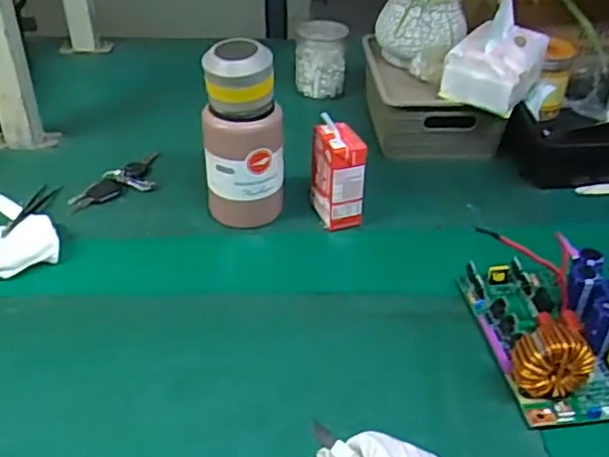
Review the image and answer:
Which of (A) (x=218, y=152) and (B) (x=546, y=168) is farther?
(B) (x=546, y=168)

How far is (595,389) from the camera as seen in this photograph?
23.01 inches

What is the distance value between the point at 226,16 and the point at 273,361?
83.6cm

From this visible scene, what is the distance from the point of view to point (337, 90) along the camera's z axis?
1.028 metres

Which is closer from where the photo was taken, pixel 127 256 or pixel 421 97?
pixel 127 256

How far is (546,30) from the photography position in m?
0.884

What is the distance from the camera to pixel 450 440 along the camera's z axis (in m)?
0.547

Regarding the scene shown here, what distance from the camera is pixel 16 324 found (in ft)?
2.143

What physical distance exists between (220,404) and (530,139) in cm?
52.8

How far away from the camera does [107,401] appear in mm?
586

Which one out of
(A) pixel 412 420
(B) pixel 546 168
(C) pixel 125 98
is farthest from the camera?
(C) pixel 125 98

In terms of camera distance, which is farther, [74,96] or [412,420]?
[74,96]

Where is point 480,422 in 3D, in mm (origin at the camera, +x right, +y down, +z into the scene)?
(147, 162, 556)

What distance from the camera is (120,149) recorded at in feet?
3.009

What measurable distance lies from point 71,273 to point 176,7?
0.729 metres

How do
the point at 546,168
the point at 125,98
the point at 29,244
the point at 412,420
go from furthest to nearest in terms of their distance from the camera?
the point at 125,98 → the point at 546,168 → the point at 29,244 → the point at 412,420

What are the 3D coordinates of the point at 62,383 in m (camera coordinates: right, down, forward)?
(-0.215, 0.138, 0.603)

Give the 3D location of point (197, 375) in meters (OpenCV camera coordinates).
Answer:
(-0.096, 0.132, 0.603)

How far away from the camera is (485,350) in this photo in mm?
624

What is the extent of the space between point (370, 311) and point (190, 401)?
203mm

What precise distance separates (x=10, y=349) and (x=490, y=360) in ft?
1.460

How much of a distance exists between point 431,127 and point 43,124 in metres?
0.549

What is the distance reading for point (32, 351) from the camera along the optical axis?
2.064ft
